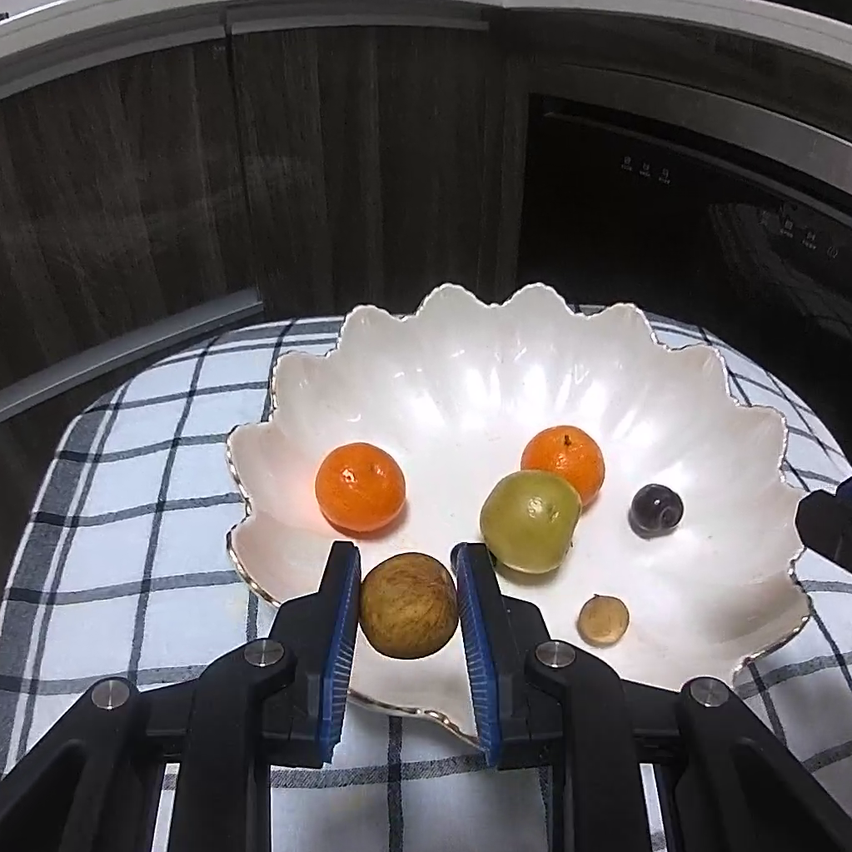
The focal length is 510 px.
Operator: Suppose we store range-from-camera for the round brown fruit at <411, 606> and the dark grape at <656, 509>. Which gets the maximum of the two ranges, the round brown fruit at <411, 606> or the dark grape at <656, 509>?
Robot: the dark grape
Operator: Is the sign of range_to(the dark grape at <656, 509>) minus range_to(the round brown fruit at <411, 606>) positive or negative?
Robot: positive
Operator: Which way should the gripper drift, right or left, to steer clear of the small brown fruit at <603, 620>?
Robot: left
